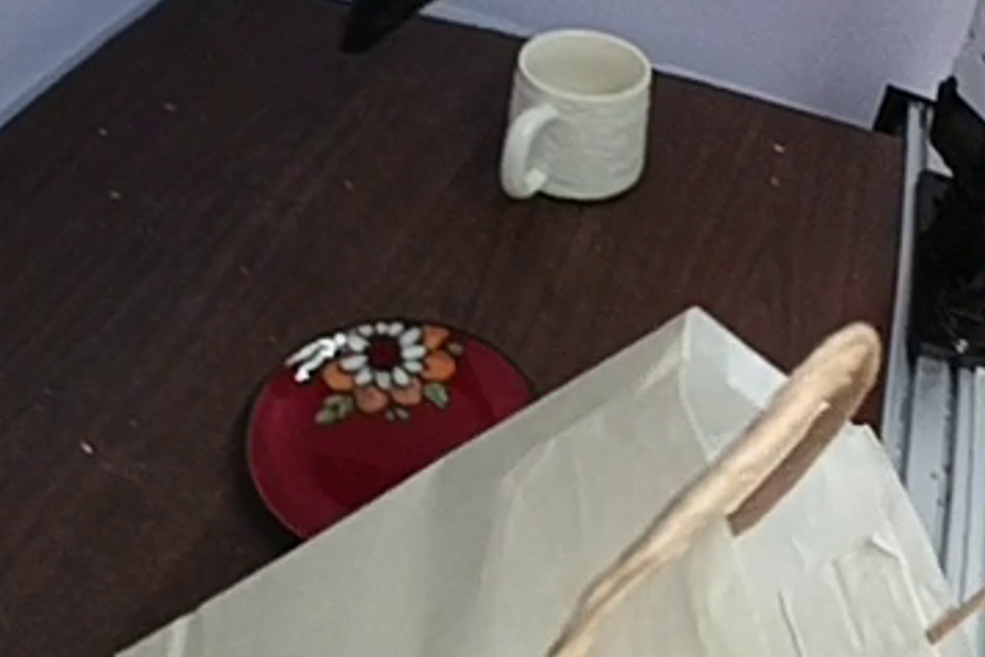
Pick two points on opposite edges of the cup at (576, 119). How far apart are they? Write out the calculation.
Actual span ≈ 12.3 cm
Edge pixels: (569, 199), (584, 31)
Apparent span = √((584 - 569)² + (199 - 31)²) = 169 px
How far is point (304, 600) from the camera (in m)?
0.257
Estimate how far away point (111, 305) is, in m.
0.558
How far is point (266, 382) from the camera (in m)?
0.521
